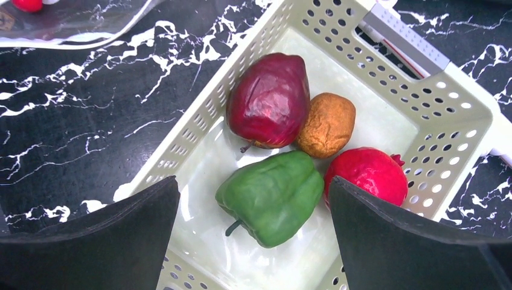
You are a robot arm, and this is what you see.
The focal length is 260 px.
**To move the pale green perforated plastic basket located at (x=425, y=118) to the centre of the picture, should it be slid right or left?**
Left

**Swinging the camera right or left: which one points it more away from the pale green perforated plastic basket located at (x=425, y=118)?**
Left

